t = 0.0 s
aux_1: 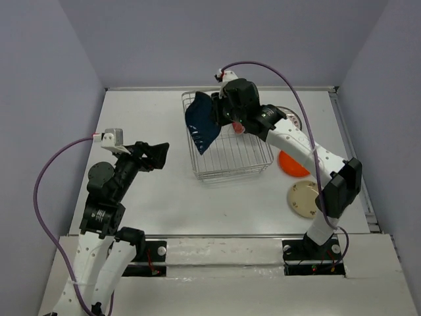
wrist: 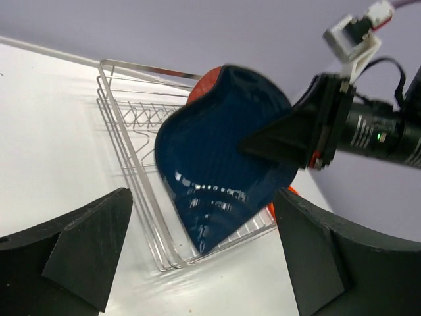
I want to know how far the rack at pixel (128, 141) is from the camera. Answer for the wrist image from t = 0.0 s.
0.413 meters.
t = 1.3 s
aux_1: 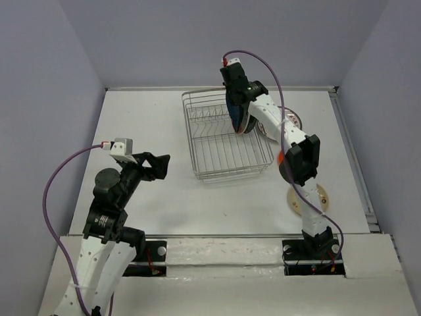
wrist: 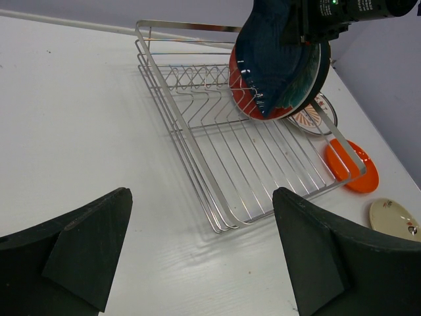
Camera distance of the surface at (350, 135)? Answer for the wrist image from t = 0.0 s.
0.257 meters.
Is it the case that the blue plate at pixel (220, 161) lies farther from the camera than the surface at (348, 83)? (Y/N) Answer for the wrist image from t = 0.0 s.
Y.
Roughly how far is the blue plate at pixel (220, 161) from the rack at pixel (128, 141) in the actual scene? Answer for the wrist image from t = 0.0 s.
0.193 meters.
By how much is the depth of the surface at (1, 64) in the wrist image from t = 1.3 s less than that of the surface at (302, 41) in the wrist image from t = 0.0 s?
0.364 meters.
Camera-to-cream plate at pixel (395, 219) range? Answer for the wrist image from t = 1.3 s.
0.580 meters.
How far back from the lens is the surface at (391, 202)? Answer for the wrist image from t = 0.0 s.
0.754 meters.
